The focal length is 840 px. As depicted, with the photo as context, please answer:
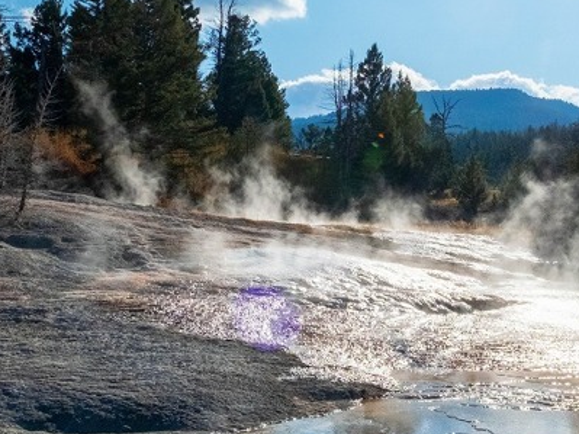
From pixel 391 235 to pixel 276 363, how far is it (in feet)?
38.2

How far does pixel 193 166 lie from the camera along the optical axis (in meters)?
29.6

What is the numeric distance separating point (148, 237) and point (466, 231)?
15.6 m

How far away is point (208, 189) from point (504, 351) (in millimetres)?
22854

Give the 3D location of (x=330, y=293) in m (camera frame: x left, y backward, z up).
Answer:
(-0.48, -9.68, -0.89)

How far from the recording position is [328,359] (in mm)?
6970

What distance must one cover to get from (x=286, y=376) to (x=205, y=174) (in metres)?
24.6

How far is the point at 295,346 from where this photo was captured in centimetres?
730

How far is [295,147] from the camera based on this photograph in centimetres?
5607

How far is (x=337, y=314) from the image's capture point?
349 inches

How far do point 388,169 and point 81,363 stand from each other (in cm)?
4040

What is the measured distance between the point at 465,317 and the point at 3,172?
20.5 feet

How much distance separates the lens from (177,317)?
24.8 feet

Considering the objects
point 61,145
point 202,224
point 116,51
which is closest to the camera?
point 202,224

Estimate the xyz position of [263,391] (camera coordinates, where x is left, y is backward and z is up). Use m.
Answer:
(0.17, -5.81, -1.20)

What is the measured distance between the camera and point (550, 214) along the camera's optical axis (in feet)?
73.3

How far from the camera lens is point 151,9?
3116cm

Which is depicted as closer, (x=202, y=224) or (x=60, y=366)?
(x=60, y=366)

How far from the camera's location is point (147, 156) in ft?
91.7

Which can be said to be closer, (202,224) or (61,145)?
(202,224)

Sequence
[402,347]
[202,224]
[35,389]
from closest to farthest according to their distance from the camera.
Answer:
[35,389] → [402,347] → [202,224]

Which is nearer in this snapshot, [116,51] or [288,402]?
[288,402]

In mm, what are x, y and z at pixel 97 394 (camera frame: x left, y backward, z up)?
(1177, -5298, -1097)
